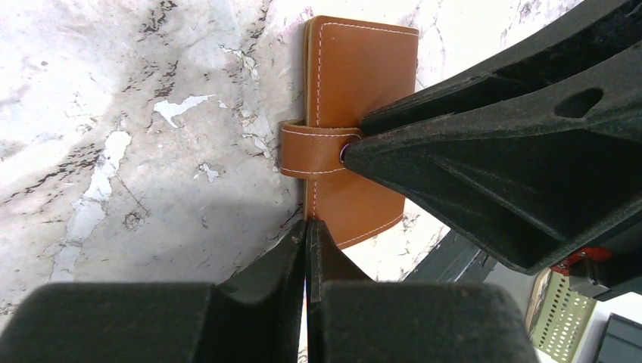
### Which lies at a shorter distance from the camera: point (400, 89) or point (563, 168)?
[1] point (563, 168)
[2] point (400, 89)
[1] point (563, 168)

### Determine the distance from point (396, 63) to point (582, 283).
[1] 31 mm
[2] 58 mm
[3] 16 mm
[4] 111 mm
[4] 111 mm

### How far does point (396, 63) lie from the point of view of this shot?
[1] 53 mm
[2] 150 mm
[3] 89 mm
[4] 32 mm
[2] 150 mm

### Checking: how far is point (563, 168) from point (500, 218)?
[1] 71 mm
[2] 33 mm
[2] 33 mm

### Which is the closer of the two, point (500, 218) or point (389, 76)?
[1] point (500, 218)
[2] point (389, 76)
[1] point (500, 218)

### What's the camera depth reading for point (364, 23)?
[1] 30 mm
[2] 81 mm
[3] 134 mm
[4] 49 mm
[3] 134 mm

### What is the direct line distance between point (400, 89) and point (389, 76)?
11 mm

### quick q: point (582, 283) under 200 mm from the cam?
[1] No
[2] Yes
[2] Yes

